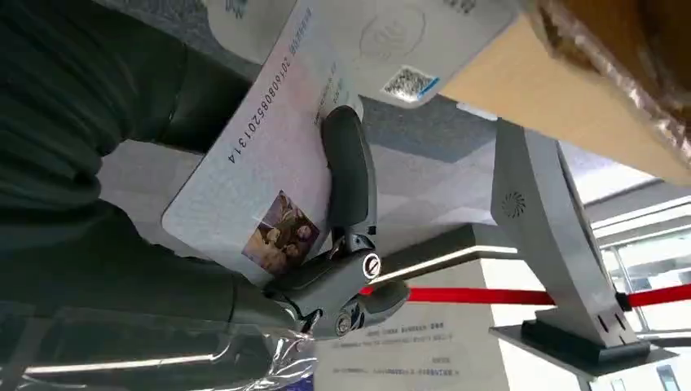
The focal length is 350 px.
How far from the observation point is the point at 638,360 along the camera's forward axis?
0.959 meters

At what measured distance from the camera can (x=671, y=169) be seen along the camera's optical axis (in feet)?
1.380

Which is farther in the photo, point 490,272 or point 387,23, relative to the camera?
point 490,272

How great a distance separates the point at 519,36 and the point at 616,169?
273.5cm

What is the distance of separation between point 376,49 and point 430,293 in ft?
2.673

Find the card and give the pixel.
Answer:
[270, 155]

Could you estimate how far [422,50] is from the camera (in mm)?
170

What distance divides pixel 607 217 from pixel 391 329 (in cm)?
221.6

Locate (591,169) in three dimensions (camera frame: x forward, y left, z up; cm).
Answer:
(228.0, -159.7, 19.0)

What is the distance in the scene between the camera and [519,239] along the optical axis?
3.941 feet

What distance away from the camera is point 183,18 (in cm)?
105.3

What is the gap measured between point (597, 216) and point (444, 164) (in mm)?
1770

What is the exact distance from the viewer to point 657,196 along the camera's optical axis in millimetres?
2590

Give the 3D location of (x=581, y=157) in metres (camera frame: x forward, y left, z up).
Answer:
(2.120, -1.425, 0.246)

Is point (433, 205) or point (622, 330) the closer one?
point (622, 330)

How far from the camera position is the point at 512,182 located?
124.7cm

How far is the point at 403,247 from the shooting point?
11.970ft

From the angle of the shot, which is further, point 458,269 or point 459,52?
point 458,269
